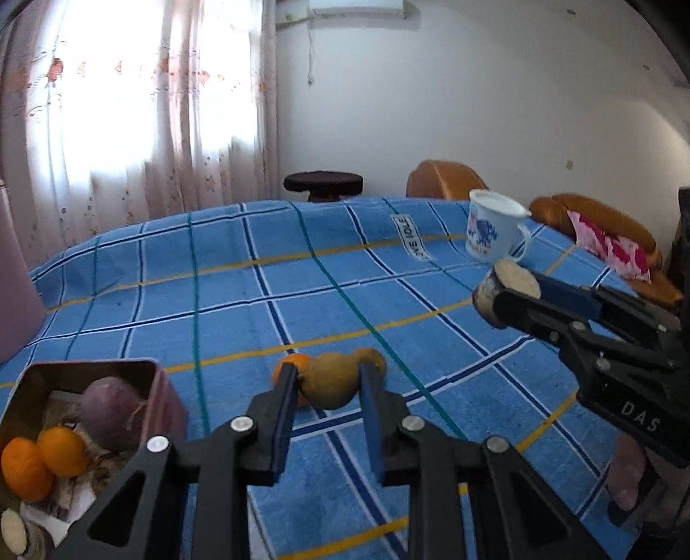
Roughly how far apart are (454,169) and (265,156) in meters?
1.477

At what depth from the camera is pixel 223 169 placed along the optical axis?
62.09 inches

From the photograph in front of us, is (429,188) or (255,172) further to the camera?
(255,172)

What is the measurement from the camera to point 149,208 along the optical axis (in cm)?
105.7

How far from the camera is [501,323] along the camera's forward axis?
0.141 meters

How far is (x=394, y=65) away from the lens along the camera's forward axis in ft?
6.079

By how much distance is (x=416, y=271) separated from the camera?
35.8 centimetres

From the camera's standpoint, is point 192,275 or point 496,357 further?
point 192,275

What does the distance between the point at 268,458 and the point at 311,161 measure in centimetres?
255.5

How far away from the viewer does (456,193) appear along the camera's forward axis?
123.4 centimetres

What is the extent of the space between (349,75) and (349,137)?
59.2 centimetres

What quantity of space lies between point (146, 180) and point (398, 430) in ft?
4.644

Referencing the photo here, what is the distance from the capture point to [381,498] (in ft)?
0.393

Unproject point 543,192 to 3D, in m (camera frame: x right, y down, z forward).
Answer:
(1.947, -0.887, 2.155)

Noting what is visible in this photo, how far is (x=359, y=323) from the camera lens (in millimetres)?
258

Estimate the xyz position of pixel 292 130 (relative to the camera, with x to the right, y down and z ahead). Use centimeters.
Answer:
(-44.3, -134.6, 222.5)

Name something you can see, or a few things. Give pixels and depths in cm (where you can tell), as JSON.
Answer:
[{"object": "loose orange", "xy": [301, 360]}, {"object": "smaller brownish fruit", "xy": [370, 357]}, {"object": "purple root", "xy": [108, 413], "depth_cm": 10.1}, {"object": "yellow-brown pear-shaped fruit", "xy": [330, 380], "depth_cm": 10.5}, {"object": "blue plaid cloth", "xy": [254, 307], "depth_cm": 26.9}, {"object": "brown tray", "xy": [152, 376]}]

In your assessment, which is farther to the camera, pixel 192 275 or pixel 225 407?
pixel 192 275
